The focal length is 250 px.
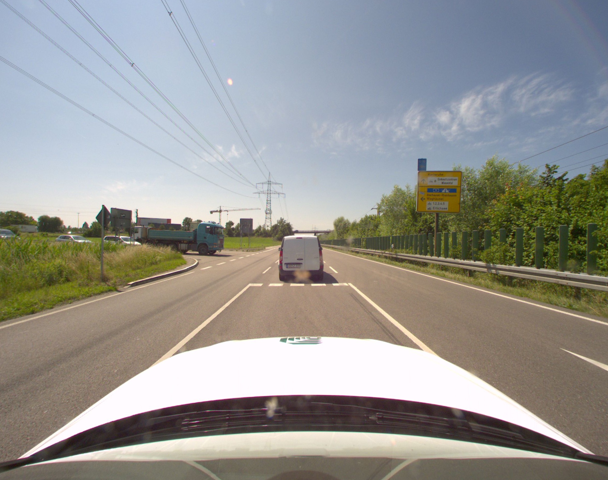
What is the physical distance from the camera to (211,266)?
638 inches

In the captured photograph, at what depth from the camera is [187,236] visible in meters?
26.0

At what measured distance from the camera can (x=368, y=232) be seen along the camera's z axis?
35425mm

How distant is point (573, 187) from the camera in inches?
403

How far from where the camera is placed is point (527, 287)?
8.02 metres

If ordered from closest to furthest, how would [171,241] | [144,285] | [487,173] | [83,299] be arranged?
[83,299]
[144,285]
[487,173]
[171,241]

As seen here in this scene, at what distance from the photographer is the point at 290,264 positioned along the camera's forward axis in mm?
9580

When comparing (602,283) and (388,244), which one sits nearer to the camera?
(602,283)

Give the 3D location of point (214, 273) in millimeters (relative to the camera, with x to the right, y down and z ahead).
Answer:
(-4436, 1627, 12385)

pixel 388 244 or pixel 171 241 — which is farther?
pixel 171 241

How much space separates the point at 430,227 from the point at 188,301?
736 inches

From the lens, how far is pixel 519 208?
11.4 meters

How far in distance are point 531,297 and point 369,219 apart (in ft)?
95.9

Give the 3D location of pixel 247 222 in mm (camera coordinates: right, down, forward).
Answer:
(-10153, -2992, 45342)

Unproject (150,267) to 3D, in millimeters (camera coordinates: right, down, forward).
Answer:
(-7127, 1277, 11570)

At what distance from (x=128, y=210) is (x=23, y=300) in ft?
64.4

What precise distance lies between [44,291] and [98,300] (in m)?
1.76

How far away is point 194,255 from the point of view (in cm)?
2578

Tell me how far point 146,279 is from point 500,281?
12699mm

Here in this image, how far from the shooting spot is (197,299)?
266 inches

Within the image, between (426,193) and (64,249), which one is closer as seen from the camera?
(64,249)

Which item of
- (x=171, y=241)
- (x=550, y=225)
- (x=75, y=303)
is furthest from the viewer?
(x=171, y=241)

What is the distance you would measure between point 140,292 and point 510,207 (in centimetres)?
1560
